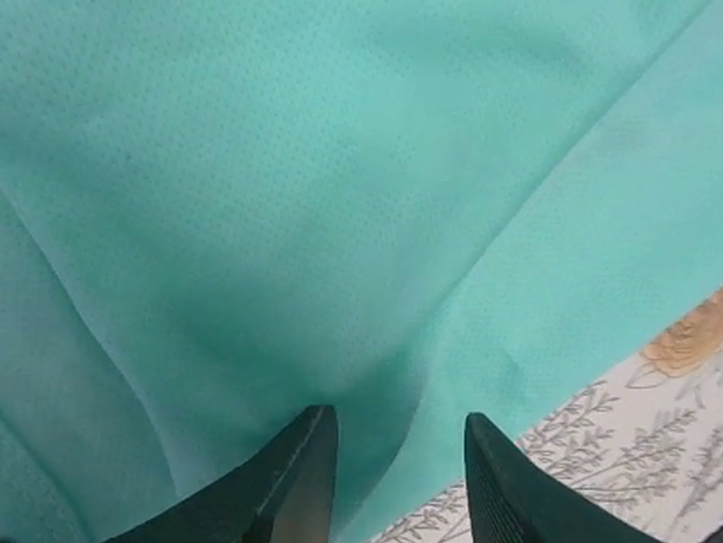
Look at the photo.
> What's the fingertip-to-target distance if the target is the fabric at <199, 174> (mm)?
64
